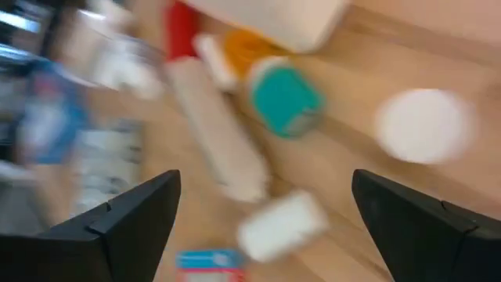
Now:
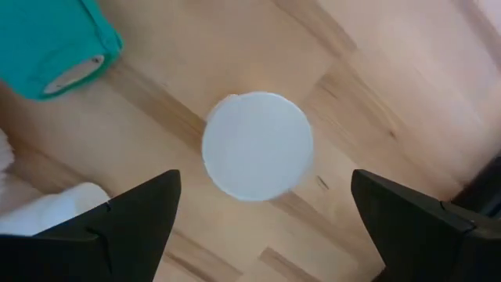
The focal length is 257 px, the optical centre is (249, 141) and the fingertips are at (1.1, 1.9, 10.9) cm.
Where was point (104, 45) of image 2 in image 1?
[309, 100]
